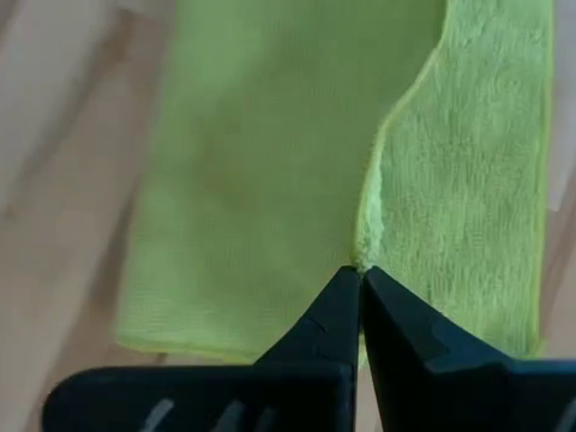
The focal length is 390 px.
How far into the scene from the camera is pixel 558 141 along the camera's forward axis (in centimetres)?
16.4

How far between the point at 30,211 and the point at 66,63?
7.0 centimetres

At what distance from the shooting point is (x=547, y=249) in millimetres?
157

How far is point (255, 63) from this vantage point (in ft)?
0.586

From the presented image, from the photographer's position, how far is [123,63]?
0.611ft

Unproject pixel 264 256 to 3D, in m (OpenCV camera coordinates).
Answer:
(-0.009, 0.017, 0.163)

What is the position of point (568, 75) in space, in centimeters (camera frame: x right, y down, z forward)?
(13.0, -6.6, 16.9)

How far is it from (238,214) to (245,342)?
0.053 m

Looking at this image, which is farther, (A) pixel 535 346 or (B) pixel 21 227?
(B) pixel 21 227

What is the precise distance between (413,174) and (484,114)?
4.3cm

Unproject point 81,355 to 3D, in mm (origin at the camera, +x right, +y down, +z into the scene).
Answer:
(-84, 57, 165)

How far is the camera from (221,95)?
17.8 cm

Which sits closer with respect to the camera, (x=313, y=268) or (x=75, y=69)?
(x=313, y=268)

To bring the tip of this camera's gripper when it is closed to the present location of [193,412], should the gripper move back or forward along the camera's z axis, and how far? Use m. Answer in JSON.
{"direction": "back", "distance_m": 0.071}

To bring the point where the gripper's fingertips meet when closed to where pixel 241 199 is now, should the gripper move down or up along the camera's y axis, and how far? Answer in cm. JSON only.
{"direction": "up", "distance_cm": 2.6}

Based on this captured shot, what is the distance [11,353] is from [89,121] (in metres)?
0.103

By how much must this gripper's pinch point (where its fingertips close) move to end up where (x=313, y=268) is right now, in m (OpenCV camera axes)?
(-0.009, 0.002, 0.052)

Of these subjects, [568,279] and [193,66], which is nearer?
[568,279]

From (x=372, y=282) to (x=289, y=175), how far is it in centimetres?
8.7

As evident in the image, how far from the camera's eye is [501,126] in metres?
0.163

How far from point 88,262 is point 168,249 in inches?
1.38

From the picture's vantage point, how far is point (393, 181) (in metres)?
0.161

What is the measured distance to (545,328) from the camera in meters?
0.152

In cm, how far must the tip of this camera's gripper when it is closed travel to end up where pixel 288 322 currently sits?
5.8

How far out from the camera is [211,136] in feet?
0.574
